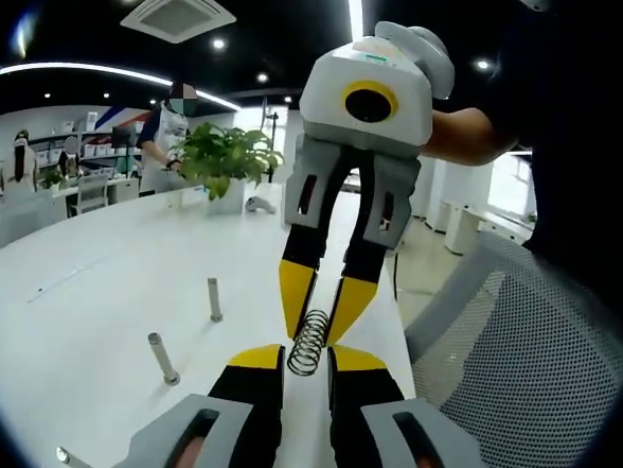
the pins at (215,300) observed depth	23.7 centimeters
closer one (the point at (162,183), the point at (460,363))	The point at (460,363)
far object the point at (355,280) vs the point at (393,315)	The point at (393,315)
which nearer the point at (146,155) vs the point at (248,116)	The point at (146,155)
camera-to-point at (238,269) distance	37.7 centimeters
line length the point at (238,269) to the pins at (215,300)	14.2 centimeters
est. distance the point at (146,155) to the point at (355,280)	148.8 centimeters
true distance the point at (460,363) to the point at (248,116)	575.8 centimeters
